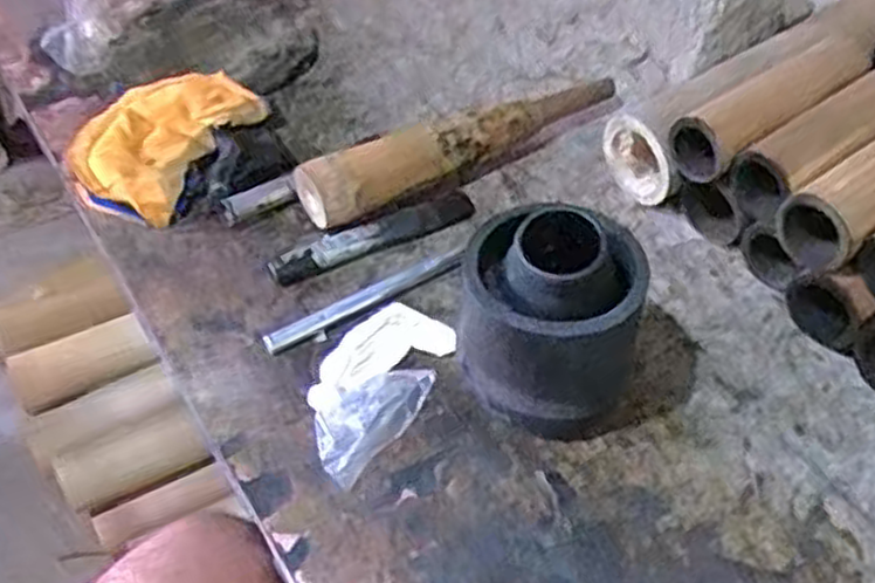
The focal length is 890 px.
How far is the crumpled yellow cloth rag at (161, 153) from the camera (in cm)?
70.8
